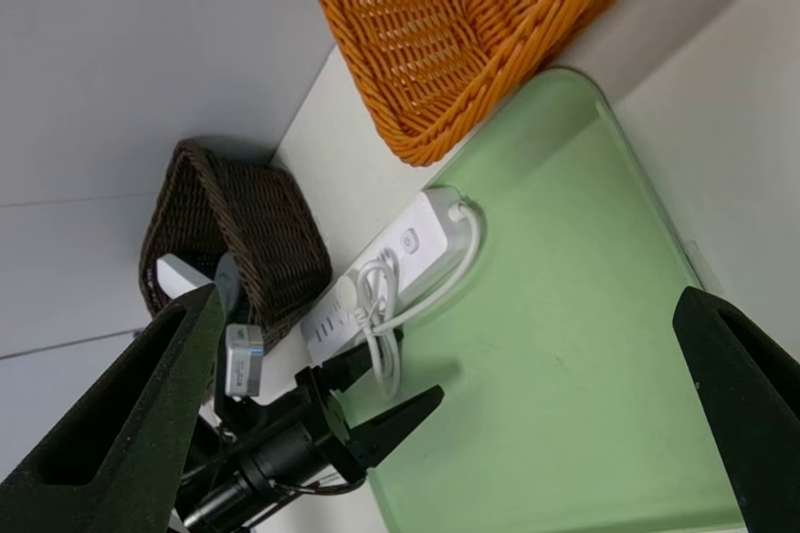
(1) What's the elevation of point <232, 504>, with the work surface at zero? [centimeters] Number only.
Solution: 16.8
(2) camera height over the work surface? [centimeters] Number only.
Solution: 30.2
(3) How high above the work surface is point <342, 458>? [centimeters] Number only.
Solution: 10.6
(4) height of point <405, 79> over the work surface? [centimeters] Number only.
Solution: 6.4
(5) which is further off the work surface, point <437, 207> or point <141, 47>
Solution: point <141, 47>
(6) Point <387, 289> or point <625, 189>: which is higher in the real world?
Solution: point <387, 289>
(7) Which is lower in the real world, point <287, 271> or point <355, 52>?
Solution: point <287, 271>
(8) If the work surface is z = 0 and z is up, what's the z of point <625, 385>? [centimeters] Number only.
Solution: 0.0
